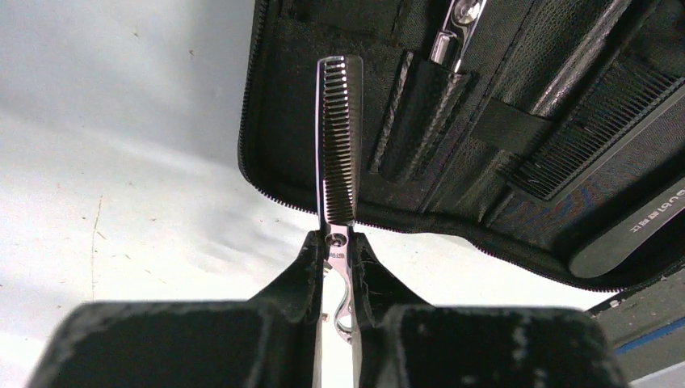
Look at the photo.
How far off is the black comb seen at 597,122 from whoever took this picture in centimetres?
About 13.3 cm.
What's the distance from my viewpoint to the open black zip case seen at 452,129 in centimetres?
About 14.1 cm.
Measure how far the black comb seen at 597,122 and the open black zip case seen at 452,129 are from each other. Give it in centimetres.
About 5.4 cm.
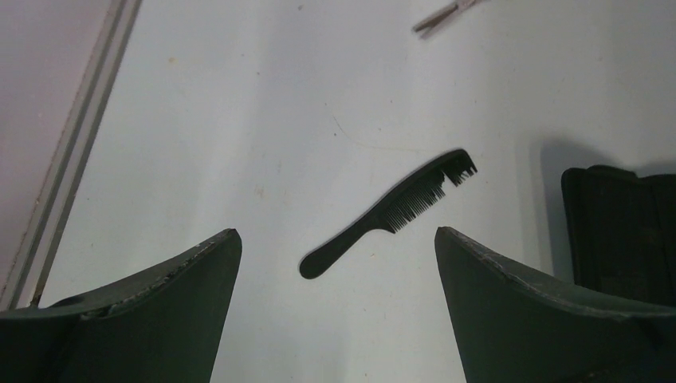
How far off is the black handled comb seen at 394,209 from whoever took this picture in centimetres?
About 33.5 cm.
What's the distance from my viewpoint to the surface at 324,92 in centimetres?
About 36.0 cm.
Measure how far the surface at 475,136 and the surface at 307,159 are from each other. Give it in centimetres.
About 17.8 cm.
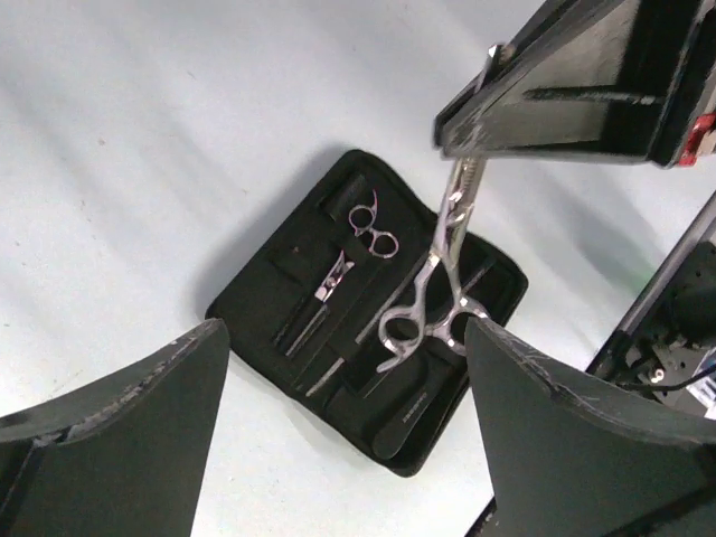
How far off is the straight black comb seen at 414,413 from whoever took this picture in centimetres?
About 38.9 cm.
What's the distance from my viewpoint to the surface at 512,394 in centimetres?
About 10.5 cm.
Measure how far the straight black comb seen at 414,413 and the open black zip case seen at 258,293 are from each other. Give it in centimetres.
About 16.0 cm.
